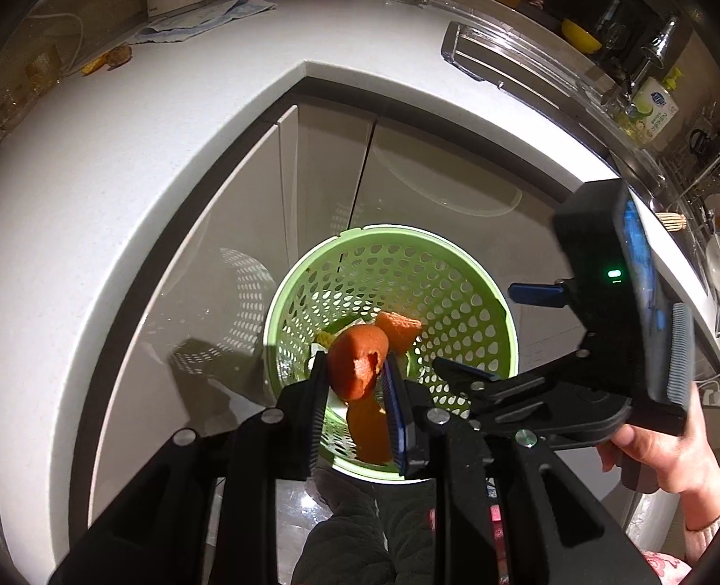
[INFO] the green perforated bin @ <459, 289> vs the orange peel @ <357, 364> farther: The green perforated bin.
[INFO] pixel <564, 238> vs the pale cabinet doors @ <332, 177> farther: The pale cabinet doors @ <332, 177>.
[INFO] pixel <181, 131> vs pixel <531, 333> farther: Pixel <531, 333>.
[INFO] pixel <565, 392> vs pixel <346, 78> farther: Pixel <346, 78>.
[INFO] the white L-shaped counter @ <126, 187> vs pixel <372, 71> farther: Pixel <372, 71>.
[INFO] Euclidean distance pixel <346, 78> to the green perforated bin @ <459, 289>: 27.1 cm.
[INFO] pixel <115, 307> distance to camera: 10.1 cm.
